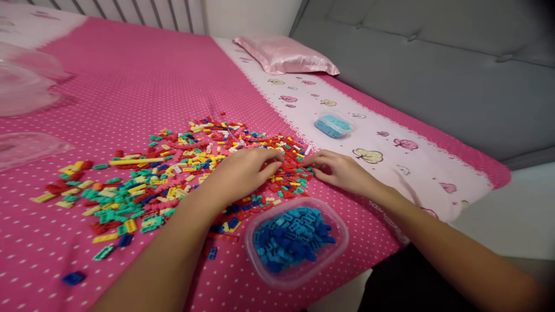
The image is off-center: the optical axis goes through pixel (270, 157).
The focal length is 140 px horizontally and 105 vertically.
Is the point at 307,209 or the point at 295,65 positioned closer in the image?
the point at 307,209

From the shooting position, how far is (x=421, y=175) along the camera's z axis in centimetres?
35.2

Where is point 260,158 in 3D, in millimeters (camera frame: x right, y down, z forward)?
(-13, 2, 182)

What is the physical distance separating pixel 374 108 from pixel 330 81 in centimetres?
37.6

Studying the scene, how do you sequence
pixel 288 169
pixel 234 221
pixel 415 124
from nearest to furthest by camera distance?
1. pixel 234 221
2. pixel 288 169
3. pixel 415 124

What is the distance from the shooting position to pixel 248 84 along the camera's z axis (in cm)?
58.0

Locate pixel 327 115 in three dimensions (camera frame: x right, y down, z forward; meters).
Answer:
(0.178, -0.174, 0.427)

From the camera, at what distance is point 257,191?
9.52 inches

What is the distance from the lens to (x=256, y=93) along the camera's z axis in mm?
528

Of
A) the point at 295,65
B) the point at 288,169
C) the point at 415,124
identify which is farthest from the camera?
the point at 295,65

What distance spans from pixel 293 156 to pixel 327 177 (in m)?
0.097

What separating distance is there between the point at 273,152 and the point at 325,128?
290 mm

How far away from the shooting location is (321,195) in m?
0.254

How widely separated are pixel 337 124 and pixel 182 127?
1.353 ft

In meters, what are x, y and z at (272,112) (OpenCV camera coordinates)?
(0.006, -0.196, 0.444)

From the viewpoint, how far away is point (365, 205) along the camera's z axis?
25.9 cm

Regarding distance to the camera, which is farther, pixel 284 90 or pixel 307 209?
pixel 284 90

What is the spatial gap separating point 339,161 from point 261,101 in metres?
0.404

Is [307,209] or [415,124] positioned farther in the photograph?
[415,124]

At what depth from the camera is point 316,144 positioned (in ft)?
1.220

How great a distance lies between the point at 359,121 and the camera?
0.529m

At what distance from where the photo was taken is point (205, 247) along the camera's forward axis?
16.4 centimetres

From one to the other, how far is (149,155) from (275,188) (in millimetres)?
242
